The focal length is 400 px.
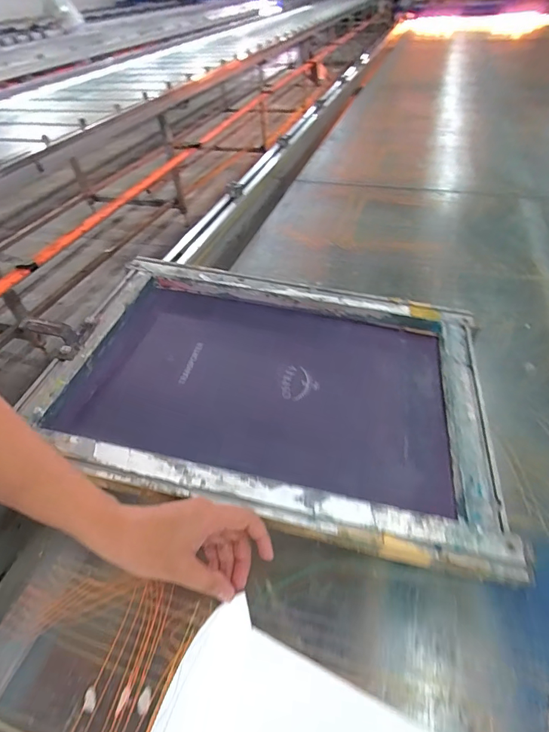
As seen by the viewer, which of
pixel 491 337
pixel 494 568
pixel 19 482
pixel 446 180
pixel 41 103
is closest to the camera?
pixel 19 482

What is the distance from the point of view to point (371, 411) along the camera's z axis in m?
0.497

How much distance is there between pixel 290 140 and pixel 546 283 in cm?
88.4

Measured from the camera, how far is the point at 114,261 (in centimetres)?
210.3

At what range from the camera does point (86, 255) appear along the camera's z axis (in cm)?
237.1

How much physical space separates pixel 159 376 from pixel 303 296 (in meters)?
0.257

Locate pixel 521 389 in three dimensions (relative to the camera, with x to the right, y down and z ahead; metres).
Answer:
(0.335, 0.032, 0.537)

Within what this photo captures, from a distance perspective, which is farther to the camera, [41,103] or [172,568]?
[41,103]

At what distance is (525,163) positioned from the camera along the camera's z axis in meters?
0.997

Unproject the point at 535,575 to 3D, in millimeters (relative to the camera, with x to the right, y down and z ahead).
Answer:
(239, 192, 362)

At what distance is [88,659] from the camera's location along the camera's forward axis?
1.152 feet

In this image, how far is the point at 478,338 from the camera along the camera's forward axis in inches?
23.62

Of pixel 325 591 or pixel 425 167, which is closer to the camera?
pixel 325 591

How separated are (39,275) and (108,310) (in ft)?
6.495

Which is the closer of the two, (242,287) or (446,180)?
(242,287)

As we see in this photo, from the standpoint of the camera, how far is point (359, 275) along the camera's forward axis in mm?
744

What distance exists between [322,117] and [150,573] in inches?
66.82

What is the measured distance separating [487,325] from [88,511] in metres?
0.598

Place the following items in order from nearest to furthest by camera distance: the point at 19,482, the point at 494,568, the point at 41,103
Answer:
the point at 19,482 → the point at 494,568 → the point at 41,103

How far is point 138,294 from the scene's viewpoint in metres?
0.611

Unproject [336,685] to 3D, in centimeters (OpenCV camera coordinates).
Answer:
(5.2, 26.5, 32.9)

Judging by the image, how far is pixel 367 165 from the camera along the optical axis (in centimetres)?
110.1

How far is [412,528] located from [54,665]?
34.6 centimetres
